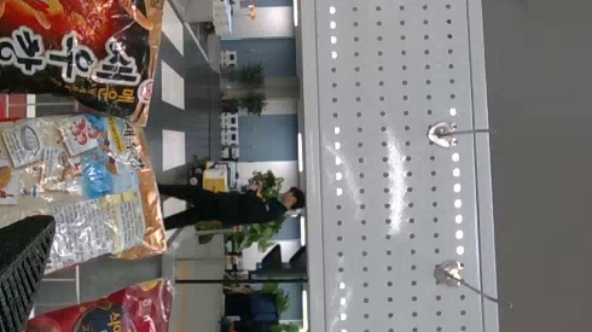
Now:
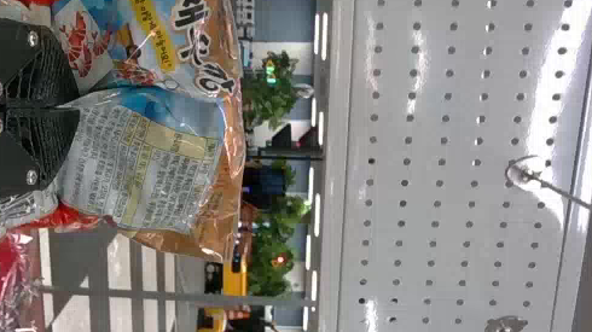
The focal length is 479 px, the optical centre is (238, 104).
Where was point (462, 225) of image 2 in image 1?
[410, 314]
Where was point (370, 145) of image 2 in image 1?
[339, 257]
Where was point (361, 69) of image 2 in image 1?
[328, 204]
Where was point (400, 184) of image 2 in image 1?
[362, 285]
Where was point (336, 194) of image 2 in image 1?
[318, 295]
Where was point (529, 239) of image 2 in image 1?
[459, 323]
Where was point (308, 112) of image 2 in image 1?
[297, 231]
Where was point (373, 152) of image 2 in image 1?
[342, 262]
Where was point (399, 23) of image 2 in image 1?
[350, 173]
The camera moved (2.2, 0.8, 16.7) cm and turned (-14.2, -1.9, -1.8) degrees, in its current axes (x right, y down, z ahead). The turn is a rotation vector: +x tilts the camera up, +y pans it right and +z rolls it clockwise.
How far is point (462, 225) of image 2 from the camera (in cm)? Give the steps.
Same point in image 1: (410, 314)
Lens distortion: small
Without the rotation = (410, 314) rotated by (14.2, 1.9, 1.8) degrees = (410, 191)
Shift in x = 410 − 462 = -52 px
Pixels from centre = 410 − 238 = 172 px
Depth = (focal length × move right − pixels from centre × move ahead) ÷ shift = (479 × 2.2 − 172 × 16.7) ÷ (-52) = (1053.8 − 2872.4) ÷ (-52) = -1818.6 ÷ (-52) = 35.0 cm
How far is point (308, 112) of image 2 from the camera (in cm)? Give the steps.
Same point in image 1: (297, 231)
Lens distortion: small
Without the rotation = (297, 231) rotated by (14.2, 1.9, 1.8) degrees = (309, 112)
Shift in x = 309 − 308 = 1 px, too small to triangulate
Depth ≈ 744.3 cm
